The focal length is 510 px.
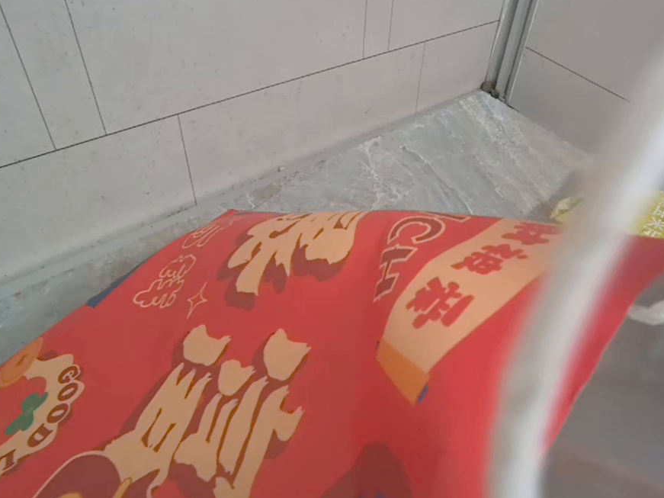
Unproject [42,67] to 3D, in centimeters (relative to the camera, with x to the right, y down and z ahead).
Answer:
(-19.8, -11.8, 40.3)

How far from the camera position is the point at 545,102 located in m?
0.74

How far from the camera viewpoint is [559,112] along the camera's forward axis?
72.2 cm

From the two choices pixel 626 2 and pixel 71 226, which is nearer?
pixel 71 226

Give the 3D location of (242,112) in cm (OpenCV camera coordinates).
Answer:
(-8.0, -12.1, 51.6)

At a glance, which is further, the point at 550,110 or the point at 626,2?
the point at 550,110

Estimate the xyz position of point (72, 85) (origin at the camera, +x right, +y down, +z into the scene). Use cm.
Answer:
(-18.6, -11.2, 42.0)

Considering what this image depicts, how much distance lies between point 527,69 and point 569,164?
0.713 feet

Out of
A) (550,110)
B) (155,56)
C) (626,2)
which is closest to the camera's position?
(155,56)

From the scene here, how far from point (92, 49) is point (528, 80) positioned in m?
0.58

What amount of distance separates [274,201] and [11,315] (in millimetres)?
227

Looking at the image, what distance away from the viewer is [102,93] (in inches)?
17.13

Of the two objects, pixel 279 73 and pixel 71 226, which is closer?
pixel 71 226

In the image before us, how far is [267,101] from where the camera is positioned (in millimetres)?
527

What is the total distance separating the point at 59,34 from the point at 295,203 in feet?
0.73

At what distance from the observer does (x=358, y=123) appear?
2.029 feet

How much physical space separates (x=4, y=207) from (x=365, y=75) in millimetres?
356

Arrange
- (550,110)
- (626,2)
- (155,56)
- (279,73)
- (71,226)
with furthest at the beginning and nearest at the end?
1. (550,110)
2. (626,2)
3. (279,73)
4. (71,226)
5. (155,56)

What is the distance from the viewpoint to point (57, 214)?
46.5 cm

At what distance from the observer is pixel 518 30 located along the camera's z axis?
69.4 cm

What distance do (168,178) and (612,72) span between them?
1.847 feet

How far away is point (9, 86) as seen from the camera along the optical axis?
39.8cm

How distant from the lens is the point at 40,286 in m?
0.43
